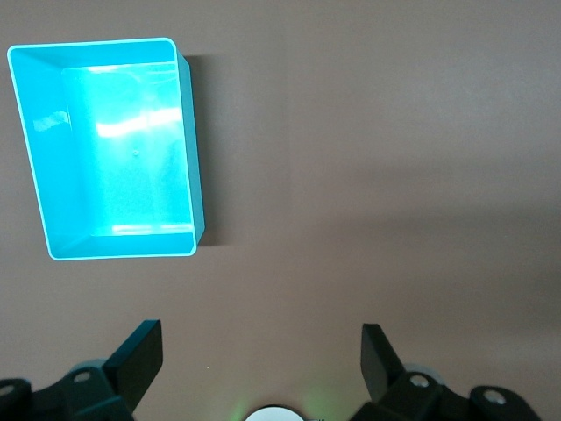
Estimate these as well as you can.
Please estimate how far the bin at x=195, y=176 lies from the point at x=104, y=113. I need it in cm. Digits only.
19.8
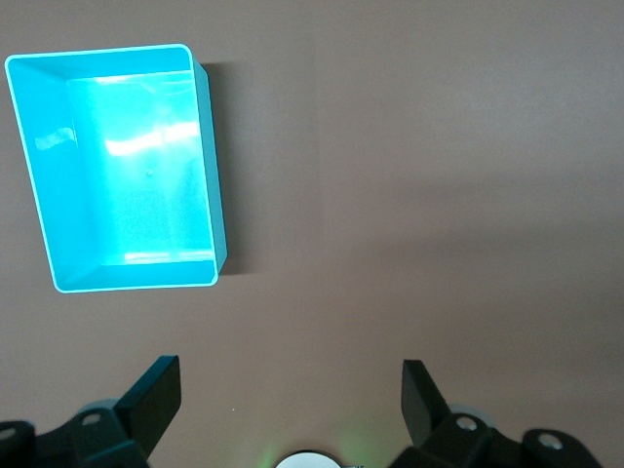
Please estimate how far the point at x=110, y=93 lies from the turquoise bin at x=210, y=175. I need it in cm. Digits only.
21.4
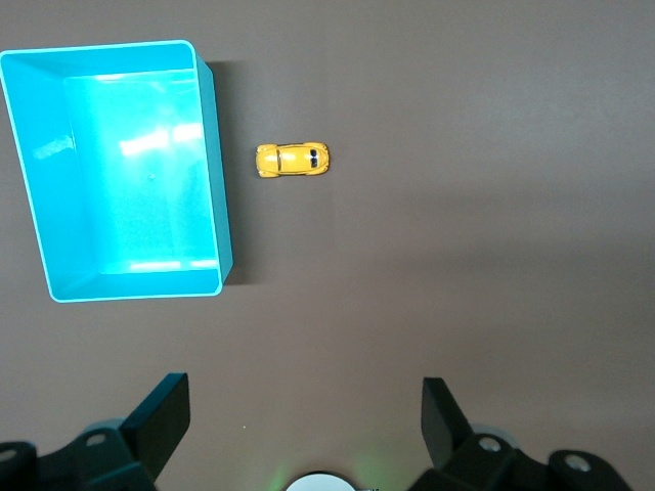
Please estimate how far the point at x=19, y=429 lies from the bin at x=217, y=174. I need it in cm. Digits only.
59.8
